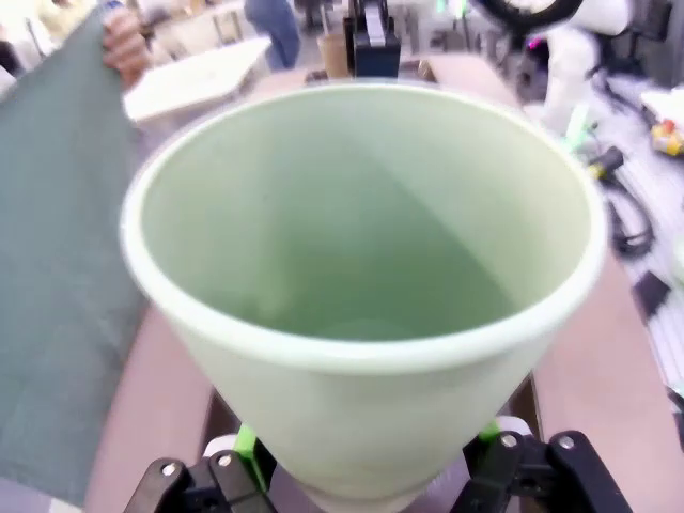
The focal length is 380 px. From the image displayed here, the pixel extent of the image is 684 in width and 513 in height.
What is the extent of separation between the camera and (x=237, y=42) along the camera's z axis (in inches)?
138.03

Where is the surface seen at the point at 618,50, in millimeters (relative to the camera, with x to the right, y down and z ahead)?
(2131, -1788, 2136)

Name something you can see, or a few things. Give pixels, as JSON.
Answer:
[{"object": "dark green mat", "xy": [53, 268]}]

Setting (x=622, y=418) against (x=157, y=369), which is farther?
(x=157, y=369)

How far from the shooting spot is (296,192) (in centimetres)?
12.2

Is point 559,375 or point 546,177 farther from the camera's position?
point 559,375

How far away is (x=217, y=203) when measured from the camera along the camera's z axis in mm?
102

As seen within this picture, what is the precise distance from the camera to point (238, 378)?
0.205ft

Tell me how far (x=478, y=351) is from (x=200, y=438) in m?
0.35

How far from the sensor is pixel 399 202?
12.8cm

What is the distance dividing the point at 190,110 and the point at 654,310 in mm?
1247

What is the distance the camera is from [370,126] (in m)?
0.12

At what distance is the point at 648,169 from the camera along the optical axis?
2.363 ft

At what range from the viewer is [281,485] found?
29.1cm

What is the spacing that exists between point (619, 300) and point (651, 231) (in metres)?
0.39

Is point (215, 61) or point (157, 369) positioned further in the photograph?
point (215, 61)

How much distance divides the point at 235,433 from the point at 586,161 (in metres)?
0.88

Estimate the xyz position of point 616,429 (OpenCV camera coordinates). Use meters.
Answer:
(0.244, 0.139, 0.273)
